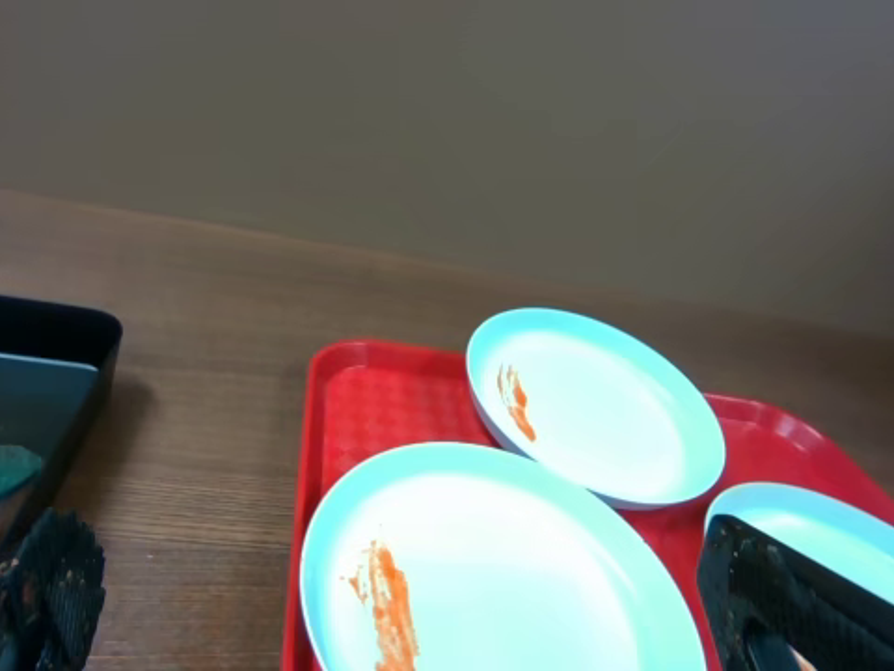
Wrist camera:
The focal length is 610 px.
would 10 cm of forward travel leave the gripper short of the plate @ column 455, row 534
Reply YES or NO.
YES.
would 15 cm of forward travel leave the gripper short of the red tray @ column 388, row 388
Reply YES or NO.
YES.
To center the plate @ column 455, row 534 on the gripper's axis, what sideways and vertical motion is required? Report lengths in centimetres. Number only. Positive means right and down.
3.0, 16.1
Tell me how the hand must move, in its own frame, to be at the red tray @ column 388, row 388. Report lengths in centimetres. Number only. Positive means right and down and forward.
-0.8, 14.3, 28.8
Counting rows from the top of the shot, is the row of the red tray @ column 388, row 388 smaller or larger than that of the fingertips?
Smaller.
